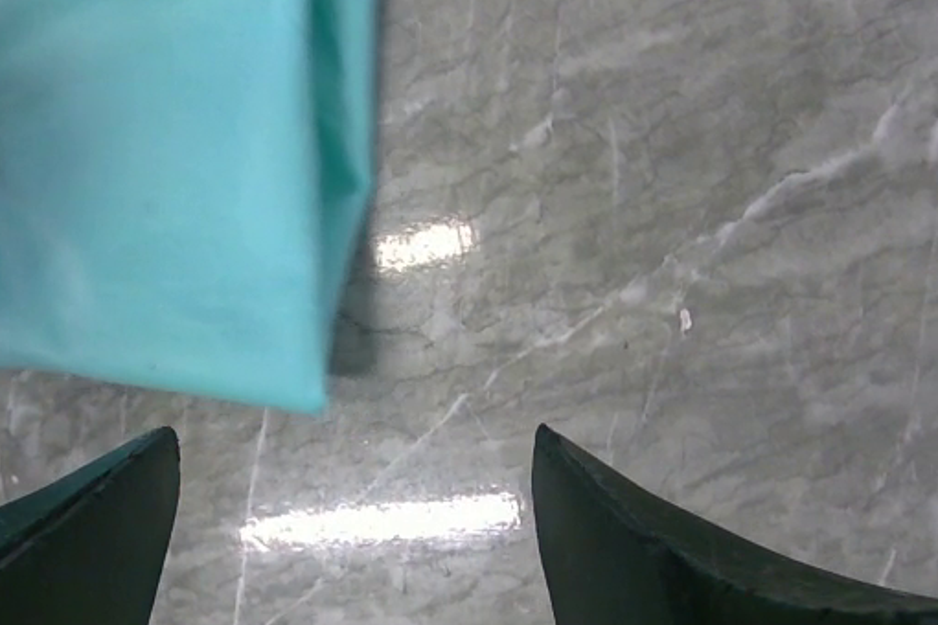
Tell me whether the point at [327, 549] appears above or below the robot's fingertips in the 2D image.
below
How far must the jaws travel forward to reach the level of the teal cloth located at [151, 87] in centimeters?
18.4
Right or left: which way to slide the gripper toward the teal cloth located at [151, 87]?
left
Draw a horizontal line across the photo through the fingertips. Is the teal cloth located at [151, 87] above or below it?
above
